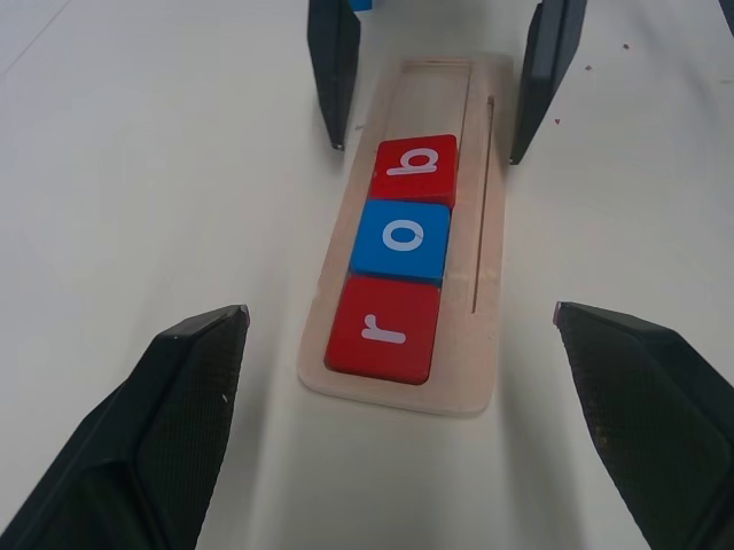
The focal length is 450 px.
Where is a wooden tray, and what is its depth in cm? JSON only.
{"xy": [429, 96], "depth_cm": 18.1}
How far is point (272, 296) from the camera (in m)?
0.145
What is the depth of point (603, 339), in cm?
8.3
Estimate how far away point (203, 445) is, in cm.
7.4
